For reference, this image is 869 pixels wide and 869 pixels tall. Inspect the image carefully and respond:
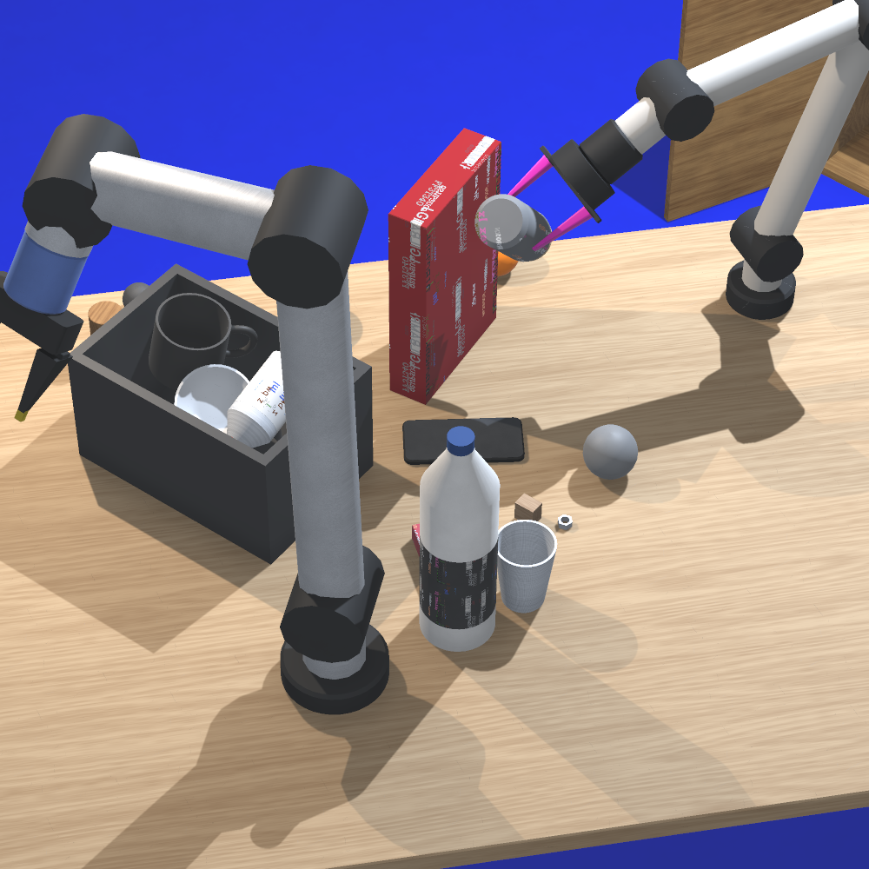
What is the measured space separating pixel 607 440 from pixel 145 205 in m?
0.789

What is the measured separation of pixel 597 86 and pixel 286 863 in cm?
254.4

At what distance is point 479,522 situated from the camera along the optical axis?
2951 millimetres

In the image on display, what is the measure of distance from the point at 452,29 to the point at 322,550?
2.551 m

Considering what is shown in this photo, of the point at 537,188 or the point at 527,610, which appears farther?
the point at 537,188

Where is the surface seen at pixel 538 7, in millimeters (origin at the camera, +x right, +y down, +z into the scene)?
(204, -837, 5303)

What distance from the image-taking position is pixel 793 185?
3362 mm

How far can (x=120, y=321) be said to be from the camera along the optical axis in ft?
10.604

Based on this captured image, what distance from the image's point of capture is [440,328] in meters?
3.322

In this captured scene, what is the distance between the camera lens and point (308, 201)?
2568 millimetres

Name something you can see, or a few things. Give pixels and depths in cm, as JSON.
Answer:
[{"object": "jar", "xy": [512, 228], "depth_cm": 315.7}, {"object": "bottle", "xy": [458, 546], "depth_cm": 297.1}]

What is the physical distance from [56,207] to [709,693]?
92.7cm

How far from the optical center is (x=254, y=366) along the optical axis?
3.310m

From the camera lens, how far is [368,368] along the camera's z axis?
125.20 inches

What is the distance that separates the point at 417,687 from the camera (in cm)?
306.5

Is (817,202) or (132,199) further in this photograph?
(817,202)

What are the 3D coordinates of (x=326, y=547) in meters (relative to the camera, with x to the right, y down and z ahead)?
(-0.115, 0.120, 2.870)

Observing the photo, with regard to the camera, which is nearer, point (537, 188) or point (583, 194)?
point (583, 194)
